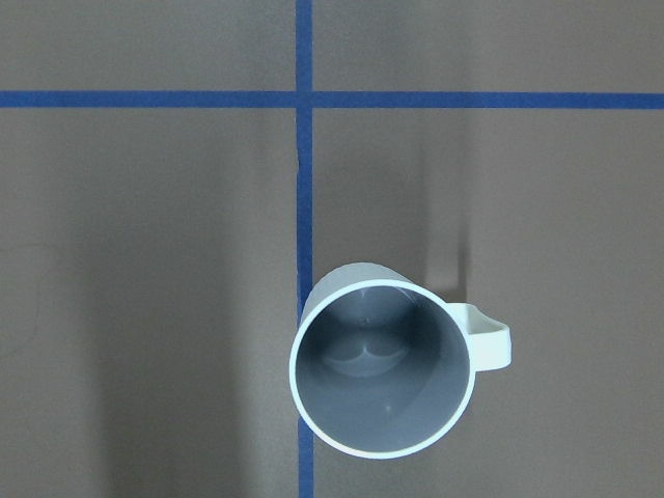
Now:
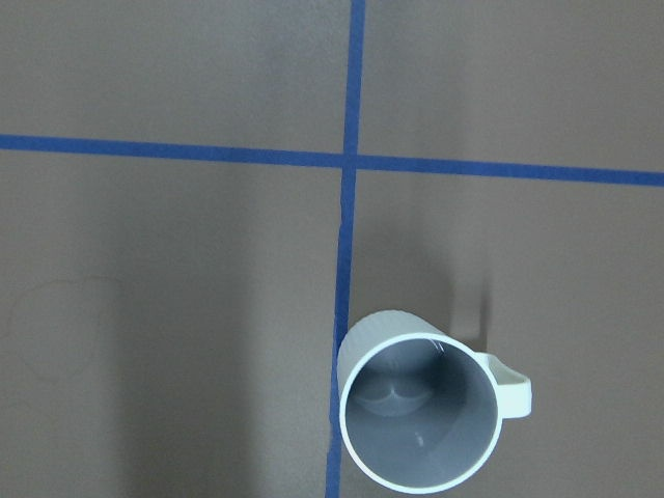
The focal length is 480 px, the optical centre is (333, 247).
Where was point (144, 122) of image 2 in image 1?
[75, 68]
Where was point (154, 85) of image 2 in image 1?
[82, 26]
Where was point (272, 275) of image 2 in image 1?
[226, 230]
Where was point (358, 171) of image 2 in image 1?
[314, 110]
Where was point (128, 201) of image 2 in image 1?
[63, 157]
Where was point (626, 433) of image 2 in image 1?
[624, 385]
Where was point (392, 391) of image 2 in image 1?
[365, 350]
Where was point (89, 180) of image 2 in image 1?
[20, 135]
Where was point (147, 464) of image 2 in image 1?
[107, 438]
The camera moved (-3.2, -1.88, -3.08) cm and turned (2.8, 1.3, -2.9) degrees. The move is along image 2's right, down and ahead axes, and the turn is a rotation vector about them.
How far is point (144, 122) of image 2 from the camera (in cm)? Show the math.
In image 1: (75, 68)
Lens distortion: small
Corrected for the turn = (75, 68) rotated by (-2.8, -1.3, 2.9) degrees = (74, 79)
Disparity in x = 74 − 144 = -70 px
Pixels from centre = 74 − 333 = -259 px
Depth = (focal length × move right − pixels from centre × move ahead) / disparity = (480 × (-3.2) − (-259) × (-3.08)) / (-70) = (-1536 − 797.72) / (-70) = -2333.72 / (-70) = 33.3 cm
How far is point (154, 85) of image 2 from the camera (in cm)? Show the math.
In image 1: (82, 26)
Lens distortion: small
Corrected for the turn = (82, 26) rotated by (-2.8, -1.3, 2.9) degrees = (84, 39)
Disparity in x = 84 − 154 = -70 px
Pixels from centre = 84 − 333 = -249 px
Depth = (focal length × move right − pixels from centre × move ahead) / disparity = (480 × (-3.2) − (-249) × (-3.08)) / (-70) = (-1536 − 766.92) / (-70) = -2302.92 / (-70) = 32.9 cm
